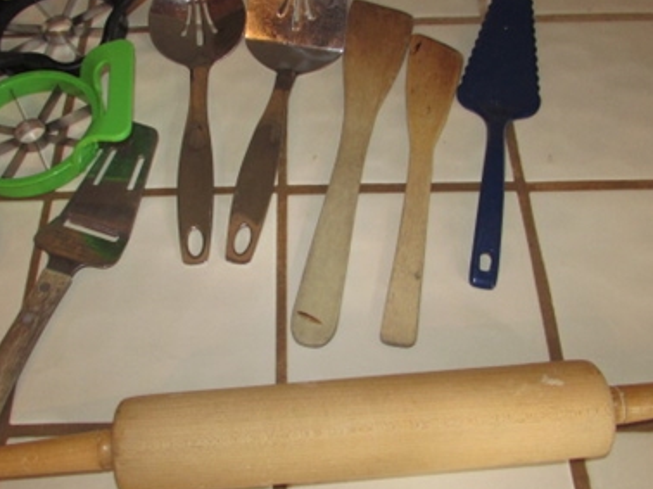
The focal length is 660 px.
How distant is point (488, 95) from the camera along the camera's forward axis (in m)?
0.51

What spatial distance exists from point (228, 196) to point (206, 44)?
0.15 metres

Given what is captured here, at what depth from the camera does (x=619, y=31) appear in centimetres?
57

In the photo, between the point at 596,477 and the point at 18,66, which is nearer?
the point at 596,477

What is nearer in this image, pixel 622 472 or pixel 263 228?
pixel 622 472

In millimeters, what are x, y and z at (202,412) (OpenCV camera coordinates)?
(-64, 86, 345)

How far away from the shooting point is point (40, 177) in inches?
18.0

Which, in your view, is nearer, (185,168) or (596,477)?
(596,477)

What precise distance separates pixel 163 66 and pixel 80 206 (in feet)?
0.50

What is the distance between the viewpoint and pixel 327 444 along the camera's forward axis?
1.12 feet

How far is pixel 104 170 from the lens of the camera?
479 mm

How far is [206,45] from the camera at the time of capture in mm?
541

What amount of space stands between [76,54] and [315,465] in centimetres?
39

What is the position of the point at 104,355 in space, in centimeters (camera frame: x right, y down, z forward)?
(-14, 7, 43)

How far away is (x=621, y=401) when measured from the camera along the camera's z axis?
364mm

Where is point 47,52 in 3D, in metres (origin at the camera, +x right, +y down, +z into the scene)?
(-0.23, -0.16, 0.54)

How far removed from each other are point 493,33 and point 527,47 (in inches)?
1.2

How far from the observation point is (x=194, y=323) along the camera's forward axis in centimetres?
44

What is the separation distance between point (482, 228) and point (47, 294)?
0.29m

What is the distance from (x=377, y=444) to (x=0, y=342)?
9.8 inches

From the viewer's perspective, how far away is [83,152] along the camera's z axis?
47 cm
